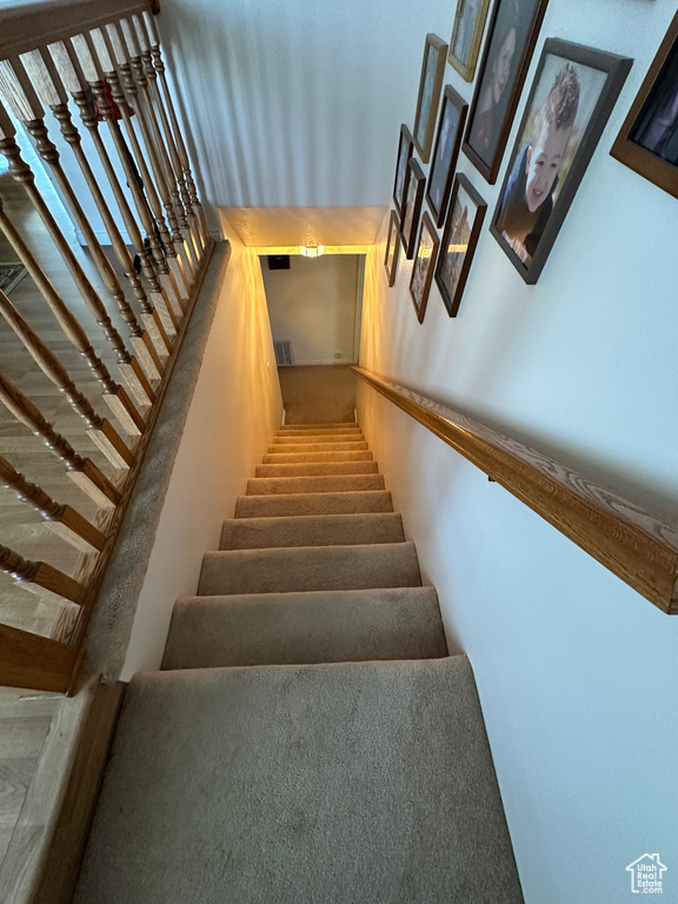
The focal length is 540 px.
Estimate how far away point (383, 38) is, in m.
2.004
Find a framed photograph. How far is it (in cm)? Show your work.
Position in the image: (553, 148)
Edges: (513, 264), (589, 47)
Size in the image = √((589 - 513)² + (264 - 47)²) = 230 px
Actual size ≈ 39.0 cm
Distance = focal length · actual size / size in the image = 540 · 39.0 / 230 = 91.6 cm
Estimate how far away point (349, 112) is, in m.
2.243
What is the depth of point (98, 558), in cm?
129.8
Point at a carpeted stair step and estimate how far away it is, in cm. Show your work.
Position in the image: (304, 627)
Edges: (167, 637), (440, 620)
Size in the image = √((440 - 167)² + (637 - 620)²) = 274 px
Actual size ≈ 78.9 cm
Distance = focal length · actual size / size in the image = 540 · 78.9 / 274 = 155.5 cm
